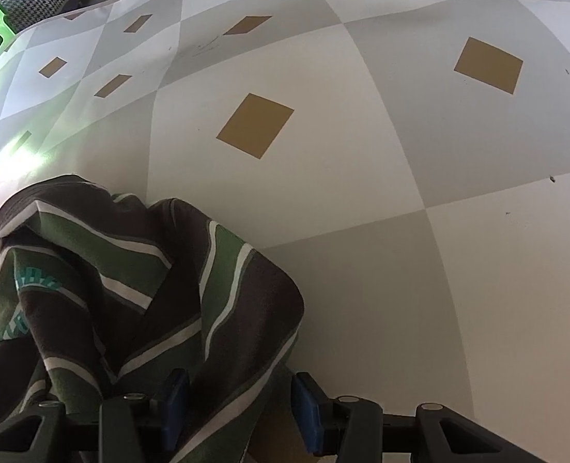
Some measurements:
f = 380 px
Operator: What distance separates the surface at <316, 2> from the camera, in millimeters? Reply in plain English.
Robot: The surface at <316, 2> has a depth from the camera of 352 mm.
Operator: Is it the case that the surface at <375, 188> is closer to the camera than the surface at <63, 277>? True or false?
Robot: False
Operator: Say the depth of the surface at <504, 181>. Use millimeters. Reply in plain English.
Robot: From the lens, the surface at <504, 181> is about 183 mm away.
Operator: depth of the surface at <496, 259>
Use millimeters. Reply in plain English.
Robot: The depth at the surface at <496, 259> is 168 mm.
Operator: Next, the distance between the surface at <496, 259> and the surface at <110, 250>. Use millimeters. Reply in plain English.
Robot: The actual distance between the surface at <496, 259> and the surface at <110, 250> is close to 186 mm.
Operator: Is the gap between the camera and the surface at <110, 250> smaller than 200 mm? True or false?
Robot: True
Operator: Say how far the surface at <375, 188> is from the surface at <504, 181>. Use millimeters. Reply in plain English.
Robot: Straight-line distance, the surface at <375, 188> to the surface at <504, 181>: 73 mm.
